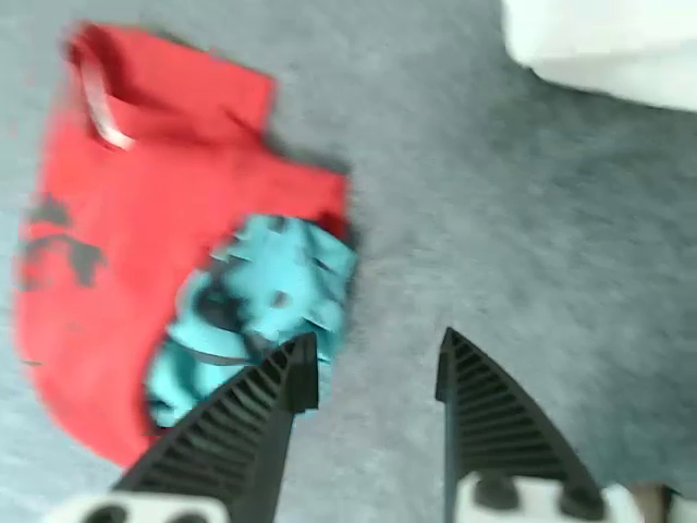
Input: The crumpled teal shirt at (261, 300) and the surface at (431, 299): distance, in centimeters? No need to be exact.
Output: 9 cm
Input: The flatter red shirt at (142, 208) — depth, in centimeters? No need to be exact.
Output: 26 cm
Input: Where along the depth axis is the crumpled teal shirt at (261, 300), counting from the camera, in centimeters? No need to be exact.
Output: 24 cm
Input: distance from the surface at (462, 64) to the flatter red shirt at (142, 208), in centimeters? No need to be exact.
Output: 18 cm
